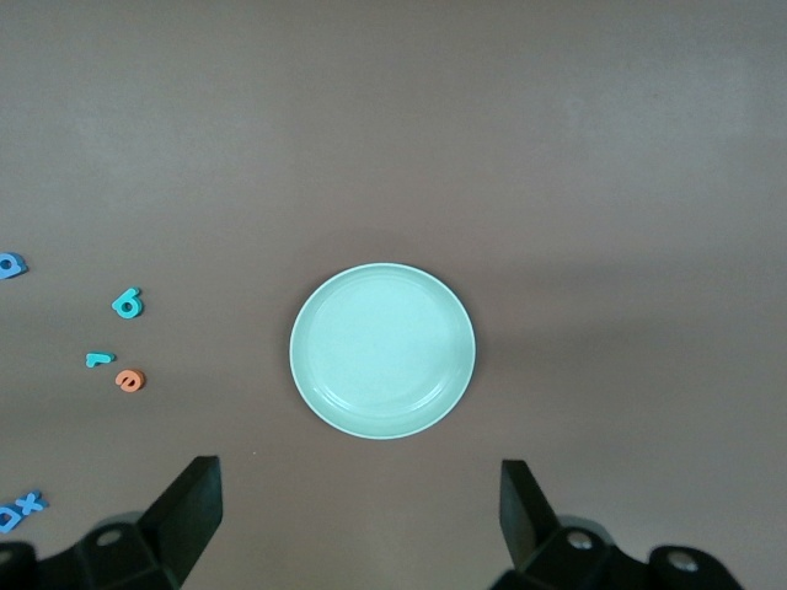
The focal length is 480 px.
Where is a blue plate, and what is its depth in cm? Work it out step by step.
Location: (384, 341)
Edges: (290, 350), (474, 350)
Size in the image = 474 − 290 = 184 px
True size ≈ 19.7 cm
Distance = focal length × true size / size in the image = 480 × 19.7 / 184 = 51.4 cm
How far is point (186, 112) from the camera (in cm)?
47.1
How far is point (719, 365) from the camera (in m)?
0.556
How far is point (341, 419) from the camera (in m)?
0.531
